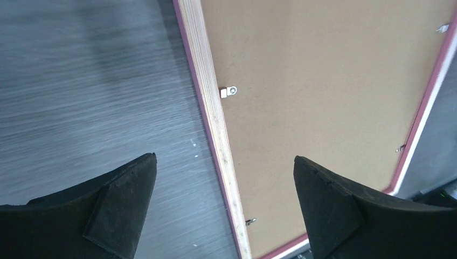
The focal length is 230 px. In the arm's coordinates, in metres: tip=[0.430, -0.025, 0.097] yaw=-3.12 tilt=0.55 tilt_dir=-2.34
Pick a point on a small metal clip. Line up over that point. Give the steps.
Small metal clip: at (249, 221)
Where the gripper would land: (191, 112)
Gap right in the image: about 0.073 m
Gap up in the image: about -0.186 m
Image right, in the arm's axes = (cos(yaw), sin(yaw)) = (cos(-3.12), sin(-3.12)) = (-1.000, -0.022)
Image up, in the arm's axes = (-sin(yaw), cos(yaw)) = (0.022, -1.000)
Move = gap right * image right + gap up * image up = 0.073 * (-1.000, -0.022) + (-0.186) * (0.022, -1.000) = (-0.077, 0.184) m
Target = tip + move = (0.430, -0.025) + (-0.077, 0.184) = (0.353, 0.159) m
Distance to move = sqrt((-0.077)^2 + 0.184^2) = 0.199 m
Lined up to begin with (within 0.02 m)? 0.199 >= 0.02, so no
